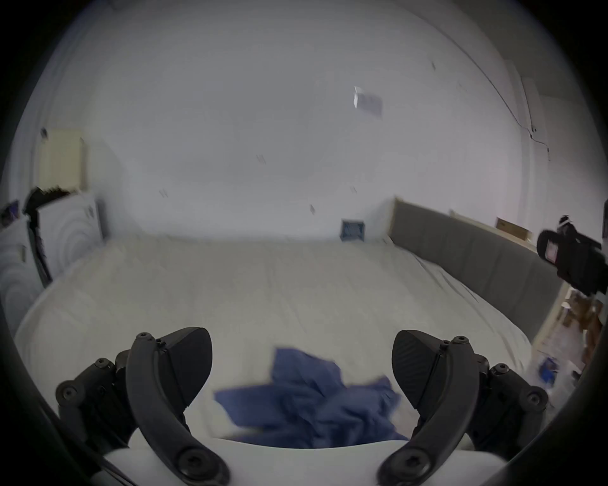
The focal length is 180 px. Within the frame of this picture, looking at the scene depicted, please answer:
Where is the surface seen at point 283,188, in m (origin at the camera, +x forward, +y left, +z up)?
(1.068, 0.125, 0.339)

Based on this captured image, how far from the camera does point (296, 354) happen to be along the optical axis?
13.97 inches

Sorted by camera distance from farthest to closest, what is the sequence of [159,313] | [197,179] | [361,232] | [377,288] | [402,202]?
[361,232] > [402,202] > [197,179] > [377,288] > [159,313]

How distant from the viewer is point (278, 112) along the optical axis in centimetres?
88.8

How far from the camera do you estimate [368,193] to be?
46.85 inches

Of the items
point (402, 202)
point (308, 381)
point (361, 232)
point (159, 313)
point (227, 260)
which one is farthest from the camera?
point (361, 232)

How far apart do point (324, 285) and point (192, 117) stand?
1.197 m

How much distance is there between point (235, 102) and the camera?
2.651 ft

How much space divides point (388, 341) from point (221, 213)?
3.519ft

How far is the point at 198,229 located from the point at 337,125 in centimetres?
111.5

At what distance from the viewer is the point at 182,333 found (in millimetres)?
69

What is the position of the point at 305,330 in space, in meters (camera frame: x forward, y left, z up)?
(0.427, -0.002, -0.222)

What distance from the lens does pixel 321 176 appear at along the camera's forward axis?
108.8cm

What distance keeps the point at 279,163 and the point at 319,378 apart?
1053mm

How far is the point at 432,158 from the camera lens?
46.83 inches

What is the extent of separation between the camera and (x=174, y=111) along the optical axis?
72.6 centimetres

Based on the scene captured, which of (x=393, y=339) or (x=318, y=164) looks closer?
(x=393, y=339)

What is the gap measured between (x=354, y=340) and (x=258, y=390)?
0.847ft

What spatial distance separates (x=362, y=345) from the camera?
389 mm

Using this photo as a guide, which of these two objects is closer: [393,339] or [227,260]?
[393,339]

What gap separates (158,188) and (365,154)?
4.583ft

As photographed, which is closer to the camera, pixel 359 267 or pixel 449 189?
pixel 359 267

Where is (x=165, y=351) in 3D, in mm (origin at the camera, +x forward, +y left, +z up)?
(49, 55, -43)
